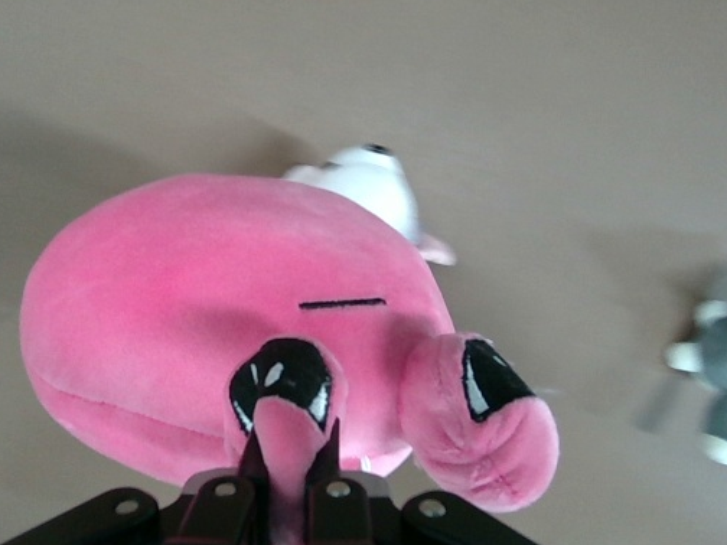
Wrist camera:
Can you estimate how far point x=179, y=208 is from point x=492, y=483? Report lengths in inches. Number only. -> 5.4
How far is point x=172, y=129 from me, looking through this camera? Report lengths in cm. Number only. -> 49.8
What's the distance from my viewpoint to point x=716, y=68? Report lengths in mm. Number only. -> 689
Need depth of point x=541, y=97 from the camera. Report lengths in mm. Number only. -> 619
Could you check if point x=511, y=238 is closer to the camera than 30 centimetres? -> no
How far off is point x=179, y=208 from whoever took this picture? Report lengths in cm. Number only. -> 19.8
